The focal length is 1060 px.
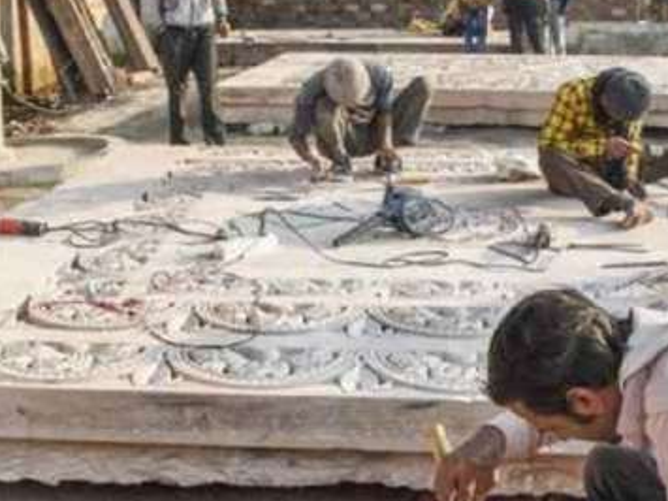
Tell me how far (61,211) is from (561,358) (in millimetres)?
3589

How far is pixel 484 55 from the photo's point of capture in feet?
33.0

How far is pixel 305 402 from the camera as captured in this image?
2.92 meters

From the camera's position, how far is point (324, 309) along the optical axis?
11.6 ft

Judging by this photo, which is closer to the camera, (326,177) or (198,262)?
(198,262)

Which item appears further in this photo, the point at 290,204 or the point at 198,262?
the point at 290,204

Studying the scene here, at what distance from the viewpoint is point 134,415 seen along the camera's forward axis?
2.94 metres

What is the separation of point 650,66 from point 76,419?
7.14m

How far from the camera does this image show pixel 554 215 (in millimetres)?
4745

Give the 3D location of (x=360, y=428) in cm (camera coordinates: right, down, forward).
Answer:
(7, 49, 293)

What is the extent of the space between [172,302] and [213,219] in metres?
1.15

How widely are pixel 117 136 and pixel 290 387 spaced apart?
19.0 feet

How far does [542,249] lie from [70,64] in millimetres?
6922

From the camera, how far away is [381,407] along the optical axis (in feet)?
9.54

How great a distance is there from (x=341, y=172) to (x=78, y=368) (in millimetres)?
2683

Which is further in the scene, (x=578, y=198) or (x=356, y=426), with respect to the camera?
(x=578, y=198)

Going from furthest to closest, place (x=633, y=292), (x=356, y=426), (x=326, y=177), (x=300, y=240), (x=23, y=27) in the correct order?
(x=23, y=27)
(x=326, y=177)
(x=300, y=240)
(x=633, y=292)
(x=356, y=426)

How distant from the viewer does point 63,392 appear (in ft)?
9.58

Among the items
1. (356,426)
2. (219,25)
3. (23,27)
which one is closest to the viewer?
(356,426)

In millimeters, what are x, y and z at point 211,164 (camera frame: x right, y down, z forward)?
(-677, -473, 5821)

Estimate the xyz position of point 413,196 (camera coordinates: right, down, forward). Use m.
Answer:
(0.34, -0.23, 4.55)

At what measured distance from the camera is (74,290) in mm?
3702

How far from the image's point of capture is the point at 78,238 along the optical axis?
172 inches
